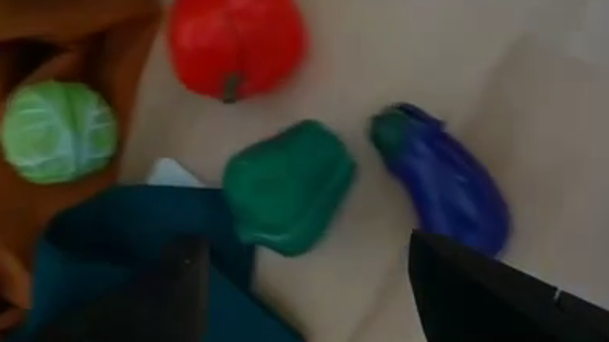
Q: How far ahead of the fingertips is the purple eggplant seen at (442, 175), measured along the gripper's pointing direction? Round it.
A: 8 centimeters.
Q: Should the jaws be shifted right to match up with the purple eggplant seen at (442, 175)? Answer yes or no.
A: Yes.
